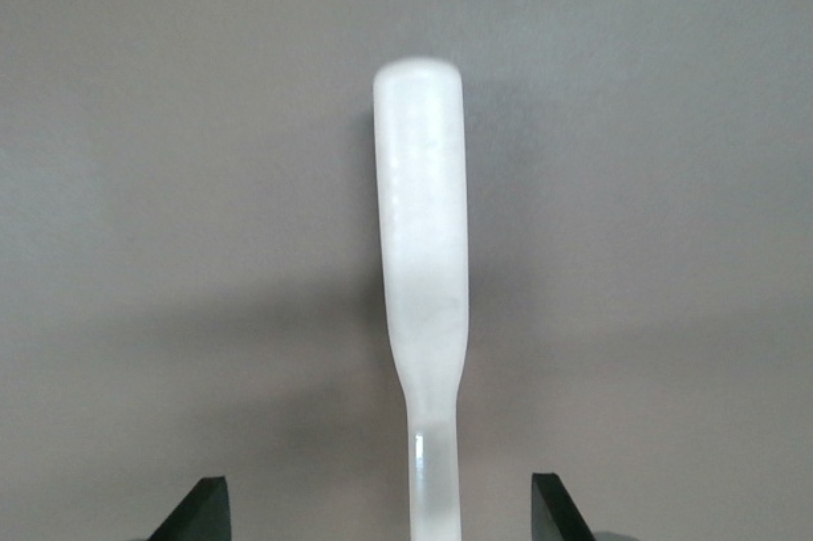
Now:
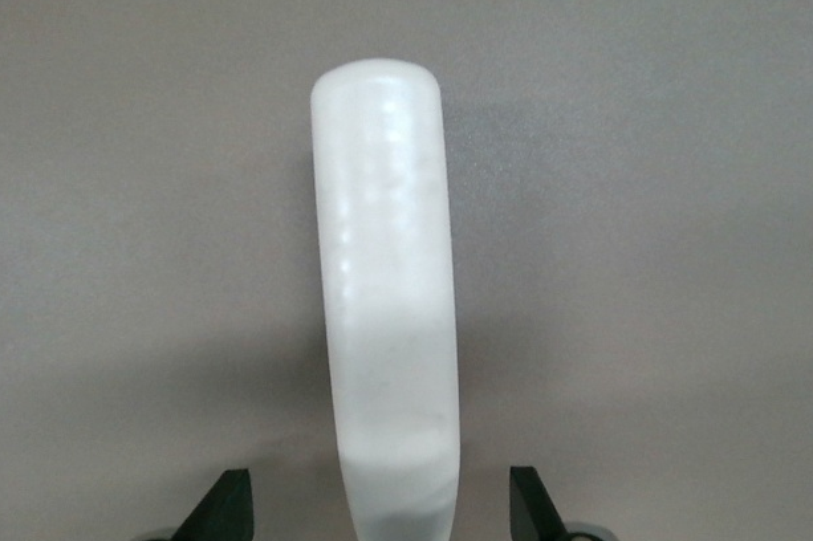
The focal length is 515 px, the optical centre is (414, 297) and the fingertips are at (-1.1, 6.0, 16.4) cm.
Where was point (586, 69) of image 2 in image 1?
[571, 51]
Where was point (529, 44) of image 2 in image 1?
[527, 32]
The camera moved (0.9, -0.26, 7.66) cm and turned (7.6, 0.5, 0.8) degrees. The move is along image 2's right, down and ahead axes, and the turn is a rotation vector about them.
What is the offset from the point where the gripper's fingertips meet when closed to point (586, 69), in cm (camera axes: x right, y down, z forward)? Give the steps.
Match in image 1: (571, 51)
Lens distortion: small
With the camera's turn undone = (571, 51) rotated by (-7.6, -0.5, -0.8) degrees = (555, 129)
Parallax in y = 129 - 69 = 60 px
Pixels from centre = 129 - 297 = -168 px
Depth = (focal length * move down - pixels from centre * move ahead) / parallax = (515 * (-0.26) - (-168) * 7.66) / 60 = (-133.9 - (-1286.88)) / 60 = 1152.98 / 60 = 19.2 cm
Right of the camera = (x - centre x) * depth / focal length = (586 - 414) * 19.2 / 515 = 6.4 cm
Down from the camera = (y - centre y) * depth / focal length = (69 - 297) * 19.2 / 515 = -8.5 cm
From the fingertips = (right, down, depth) - fingertips = (6.4, -8.5, 19.2) - (-1.1, 6.0, 16.4) = (7.5, -14.5, 2.8) cm
Would closing now pinch that exact spot? no
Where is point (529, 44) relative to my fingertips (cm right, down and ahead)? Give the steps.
Match in image 1: (527, 32)
Lens distortion: small
With the camera's turn undone = (527, 32) rotated by (-7.6, -0.5, -0.8) degrees = (513, 112)
Parallax in y = 112 - 44 = 68 px
Pixels from centre = 112 - 297 = -185 px
Depth = (focal length * move down - pixels from centre * move ahead) / parallax = (515 * (-0.26) - (-185) * 7.66) / 68 = (-133.9 - (-1417.1)) / 68 = 1283.2 / 68 = 18.9 cm
Right of the camera = (x - centre x) * depth / focal length = (529 - 414) * 18.9 / 515 = 4.2 cm
Down from the camera = (y - centre y) * depth / focal length = (44 - 297) * 18.9 / 515 = -9.3 cm
From the fingertips = (right, down, depth) - fingertips = (4.2, -9.3, 18.9) - (-1.1, 6.0, 16.4) = (5.3, -15.3, 2.5) cm
Would closing now pinch that exact spot? no
